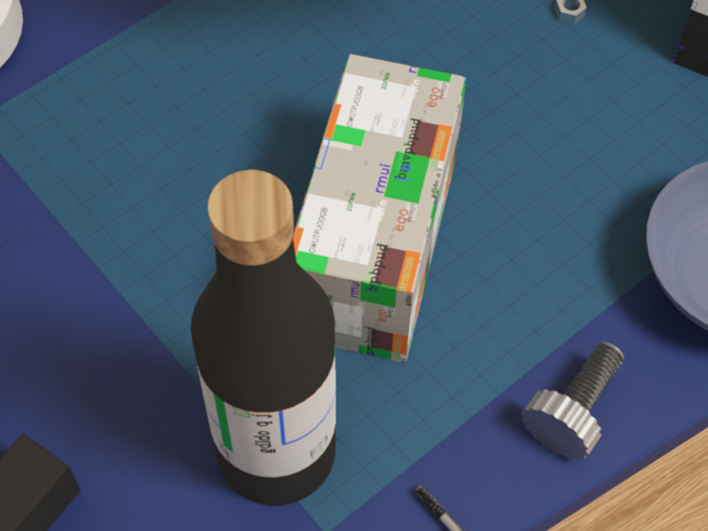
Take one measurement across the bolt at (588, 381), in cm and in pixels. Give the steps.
Real size ≈ 6.1 cm
Edges: (546, 446), (613, 345)
Size in the image = √((613 − 546)² + (446 − 345)²) = 121 px
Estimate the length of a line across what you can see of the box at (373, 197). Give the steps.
Real size ≈ 15.1 cm
Edges: (337, 347), (406, 65)
Size in the image = √((406 − 337)² + (347 − 65)²) = 290 px
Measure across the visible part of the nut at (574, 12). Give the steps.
Real size ≈ 1.7 cm
Edges: (556, 12), (585, 12)
Size in the image = 585 − 556 = 29 px
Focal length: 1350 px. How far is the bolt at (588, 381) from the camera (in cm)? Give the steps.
Depth = focal length × real size ÷ size in the image = 1350 × 6.1 ÷ 121 = 68.1 cm
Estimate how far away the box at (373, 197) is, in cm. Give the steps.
Depth = focal length × real size ÷ size in the image = 1350 × 15.1 ÷ 290 = 70.3 cm
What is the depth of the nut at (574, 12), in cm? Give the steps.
Depth = focal length × real size ÷ size in the image = 1350 × 1.7 ÷ 29 = 79.1 cm
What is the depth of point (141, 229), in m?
0.745
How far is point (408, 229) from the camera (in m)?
0.655
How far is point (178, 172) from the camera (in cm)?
76.4
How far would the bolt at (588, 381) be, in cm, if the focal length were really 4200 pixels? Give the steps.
Depth = focal length × real size ÷ size in the image = 4200 × 6.1 ÷ 121 = 211.7 cm
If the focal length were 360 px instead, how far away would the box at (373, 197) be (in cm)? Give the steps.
Depth = focal length × real size ÷ size in the image = 360 × 15.1 ÷ 290 = 18.7 cm
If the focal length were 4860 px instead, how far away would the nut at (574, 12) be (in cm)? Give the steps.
Depth = focal length × real size ÷ size in the image = 4860 × 1.7 ÷ 29 = 284.9 cm
